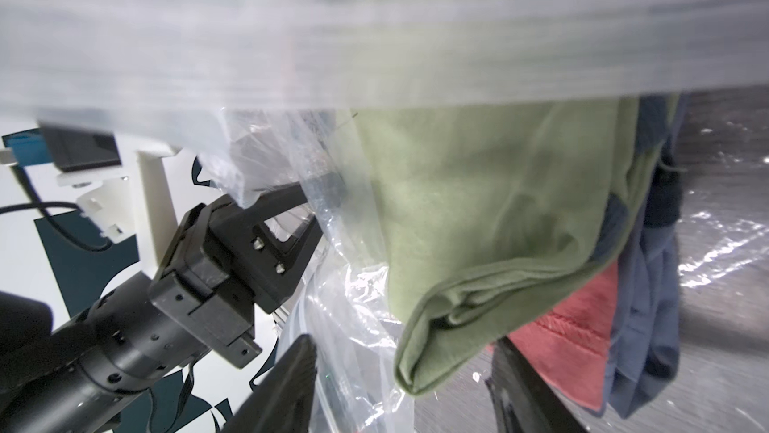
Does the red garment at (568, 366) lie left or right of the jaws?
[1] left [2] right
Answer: 2
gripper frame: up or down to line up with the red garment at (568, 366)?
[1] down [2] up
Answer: 1
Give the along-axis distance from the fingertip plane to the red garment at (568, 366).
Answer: 11 mm
